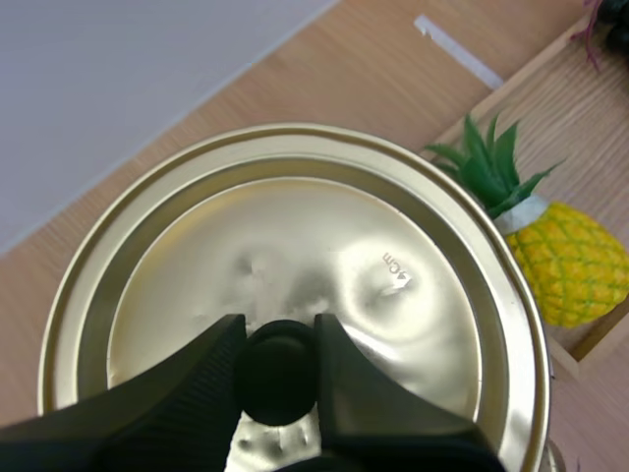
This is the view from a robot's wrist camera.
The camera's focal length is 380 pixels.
From the camera, how far is the yellow pineapple seen at (565,256) (mm)? Digits only.
189
From this vantage point, how far off is point (339,362) (mm)? Digits only.
87
Tell me how far into the scene point (51,143) sits, measured from the camera. Give it in mm. Digits only.
291
How much distance separates the camera from point (185,88) (mm)? Digits only.
298
